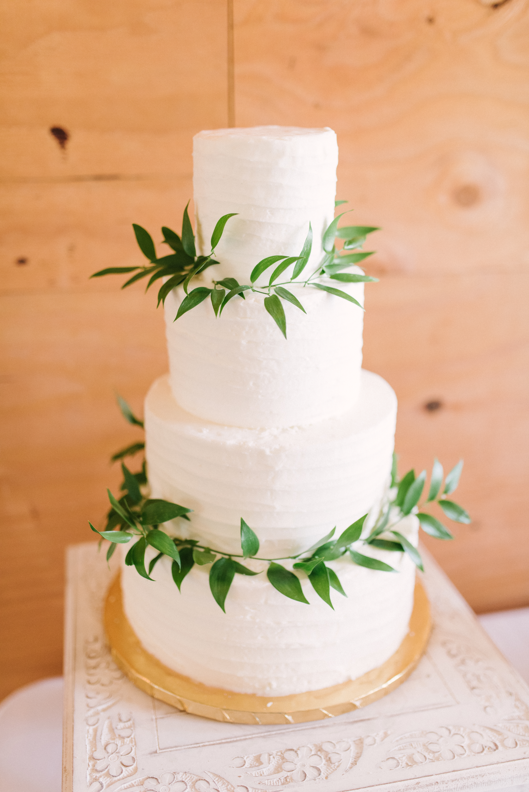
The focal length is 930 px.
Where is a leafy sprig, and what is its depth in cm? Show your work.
Position in the image: (308, 561)
Edge pixels: (92, 530), (469, 520)
Size in pixels = √((469 - 92)² + (530 - 520)²) = 377 px
Actual size ≈ 39.6 cm
Distance from the camera = focal length · actual size / size in pixels = 930 · 39.6 / 377 = 97.7 cm
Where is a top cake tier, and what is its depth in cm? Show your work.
Position in the image: (262, 192)
Edge pixels: (202, 253), (327, 128)
Size in pixels = √((327 - 202)² + (253 - 128)²) = 177 px
Actual size ≈ 17.3 cm
Distance from the camera = focal length · actual size / size in pixels = 930 · 17.3 / 177 = 90.9 cm
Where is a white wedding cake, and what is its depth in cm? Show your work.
Position in the image: (268, 439)
Edge pixels: (264, 127), (276, 693)
Size in pixels = √((276 - 264)² + (693 - 127)²) = 566 px
Actual size ≈ 58.5 cm
Distance from the camera = focal length · actual size / size in pixels = 930 · 58.5 / 566 = 96.1 cm
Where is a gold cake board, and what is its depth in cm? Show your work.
Position in the image: (250, 702)
Edge pixels: (117, 664), (404, 679)
Size in pixels = √((404 - 117)² + (679 - 664)²) = 287 px
Actual size ≈ 31.5 cm
Distance from the camera = focal length · actual size / size in pixels = 930 · 31.5 / 287 = 102.1 cm
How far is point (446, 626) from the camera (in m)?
1.151
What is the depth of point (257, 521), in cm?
95.1
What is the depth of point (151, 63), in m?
1.167
